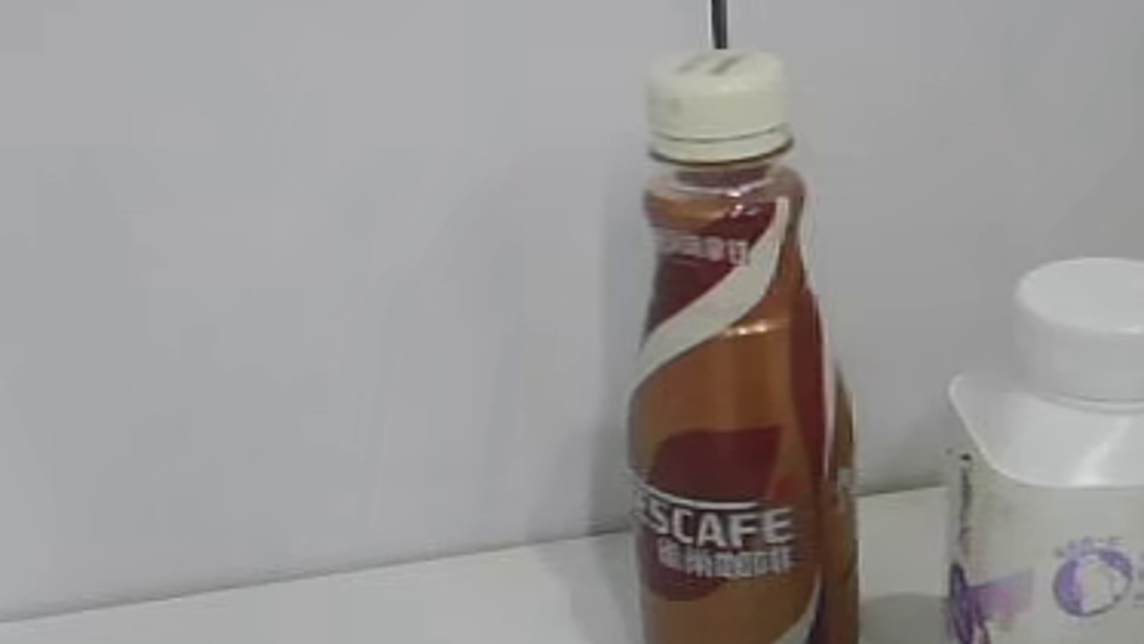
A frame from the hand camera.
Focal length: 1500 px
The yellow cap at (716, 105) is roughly 30 mm across.
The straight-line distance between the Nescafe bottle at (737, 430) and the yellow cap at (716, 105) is 72 mm.
